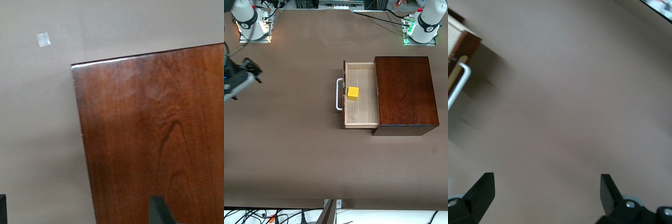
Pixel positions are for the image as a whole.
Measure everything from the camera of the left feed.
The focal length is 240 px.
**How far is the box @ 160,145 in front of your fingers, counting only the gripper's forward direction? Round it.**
24 cm

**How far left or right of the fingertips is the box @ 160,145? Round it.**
Right 12 cm

